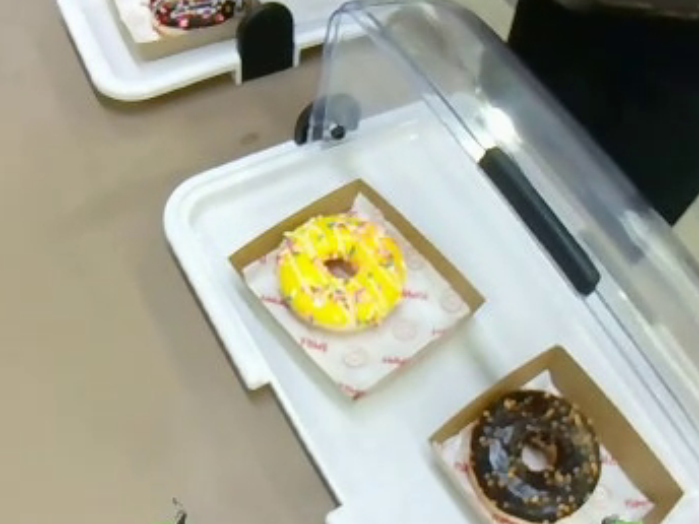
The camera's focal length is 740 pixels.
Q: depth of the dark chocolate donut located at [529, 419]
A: 0.484 metres
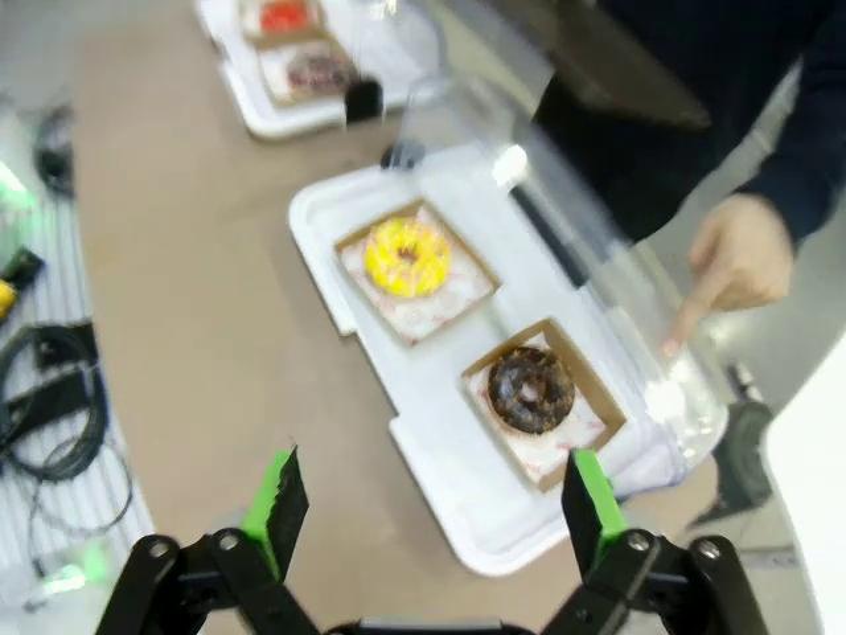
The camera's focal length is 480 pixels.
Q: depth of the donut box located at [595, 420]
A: 0.495 metres
